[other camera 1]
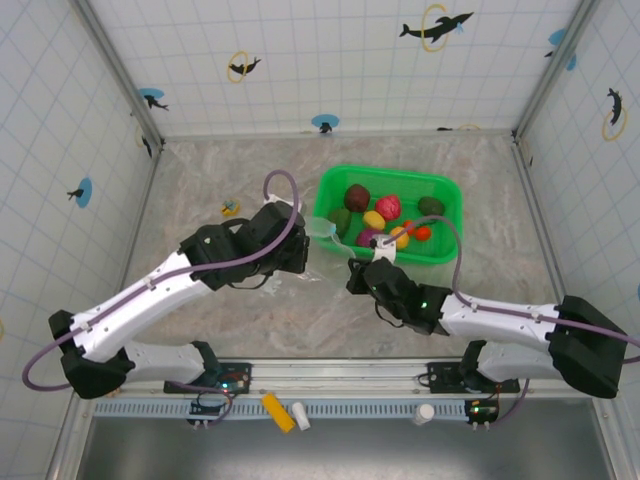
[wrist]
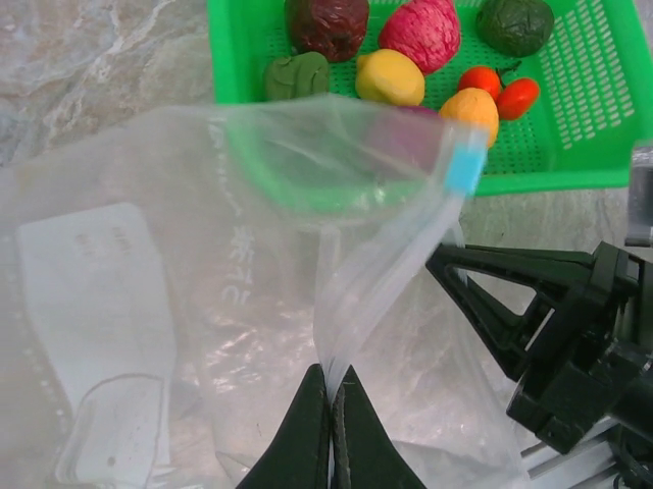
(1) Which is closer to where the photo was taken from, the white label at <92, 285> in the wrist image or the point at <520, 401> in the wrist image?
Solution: The point at <520, 401> in the wrist image.
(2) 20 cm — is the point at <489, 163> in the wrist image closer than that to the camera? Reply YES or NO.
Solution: NO.
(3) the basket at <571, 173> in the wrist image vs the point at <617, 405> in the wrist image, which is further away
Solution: The basket at <571, 173> in the wrist image.
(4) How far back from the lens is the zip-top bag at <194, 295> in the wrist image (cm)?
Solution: Approximately 32.8 cm.
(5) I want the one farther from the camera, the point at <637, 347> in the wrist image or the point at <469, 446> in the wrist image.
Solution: The point at <469, 446> in the wrist image.
